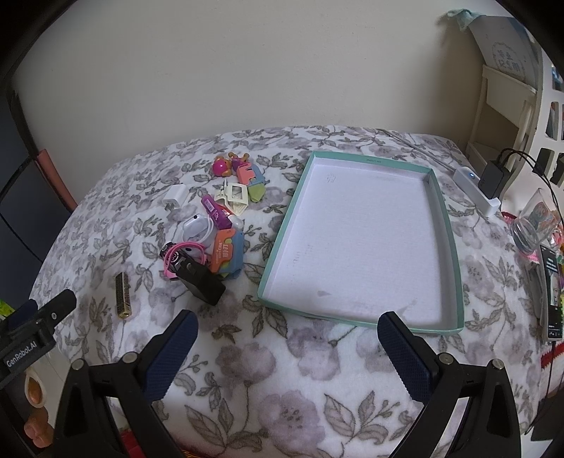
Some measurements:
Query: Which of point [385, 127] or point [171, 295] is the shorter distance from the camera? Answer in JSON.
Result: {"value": "point [171, 295]"}
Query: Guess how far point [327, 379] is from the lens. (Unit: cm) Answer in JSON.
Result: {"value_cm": 18.8}
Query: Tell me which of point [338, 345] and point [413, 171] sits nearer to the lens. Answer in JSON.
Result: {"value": "point [338, 345]"}
